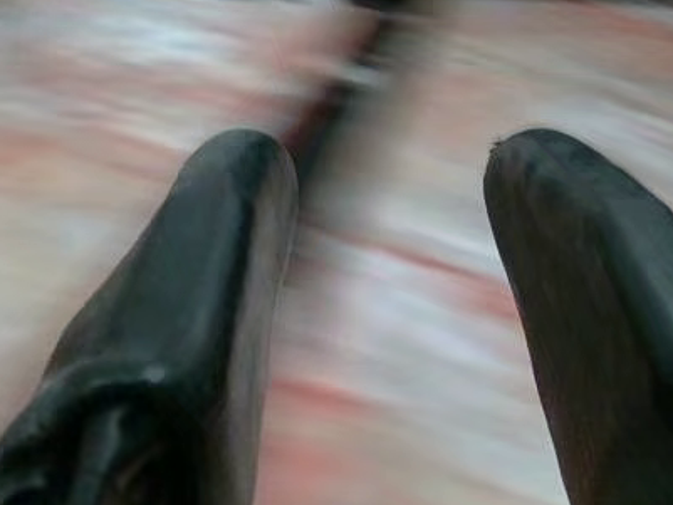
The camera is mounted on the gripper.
What's the distance to the spot at (46, 0) from the camera position, in m?
Answer: 0.869
What depth does the camera see the spot at (427, 284) at, in m?
Answer: 0.315
Am I right that the spot at (591, 205) is closer to the camera than the spot at (197, 2), or not? (yes/no)
Answer: Yes
Depth to the spot at (534, 321), please. Measure in m.
Answer: 0.083
In three-dimensional space, how far apart are the spot at (197, 2) and the spot at (349, 301), in m?
Answer: 0.677
How far back from the lens is the spot at (349, 301), in m?
Answer: 0.305
The spot at (427, 284) is how far from the spot at (46, 0), in m?
Answer: 0.767
